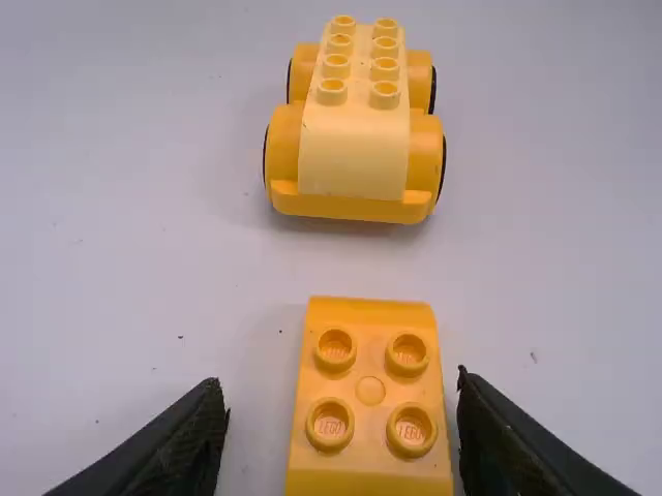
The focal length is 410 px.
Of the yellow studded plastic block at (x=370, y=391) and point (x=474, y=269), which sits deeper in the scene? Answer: point (x=474, y=269)
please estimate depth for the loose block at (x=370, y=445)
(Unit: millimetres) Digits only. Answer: 79
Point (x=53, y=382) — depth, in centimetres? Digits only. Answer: 10.4
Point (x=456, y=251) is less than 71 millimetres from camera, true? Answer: No
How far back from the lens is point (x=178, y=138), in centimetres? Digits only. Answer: 17.0
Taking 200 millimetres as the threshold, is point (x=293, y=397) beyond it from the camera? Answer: No
